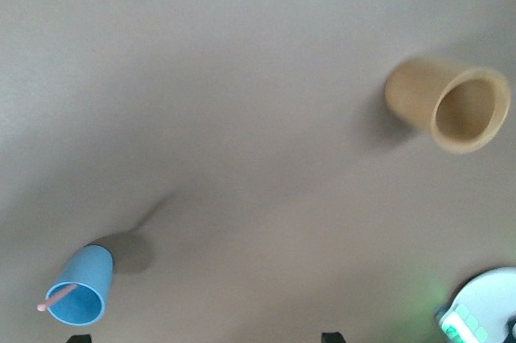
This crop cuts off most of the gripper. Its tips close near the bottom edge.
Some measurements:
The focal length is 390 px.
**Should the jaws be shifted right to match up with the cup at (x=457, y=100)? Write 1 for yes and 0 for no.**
1

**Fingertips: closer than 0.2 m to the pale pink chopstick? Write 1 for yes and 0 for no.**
0

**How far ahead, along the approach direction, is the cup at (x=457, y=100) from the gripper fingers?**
0.313 m

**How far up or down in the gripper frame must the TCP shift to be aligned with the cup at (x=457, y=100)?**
up by 0.140 m

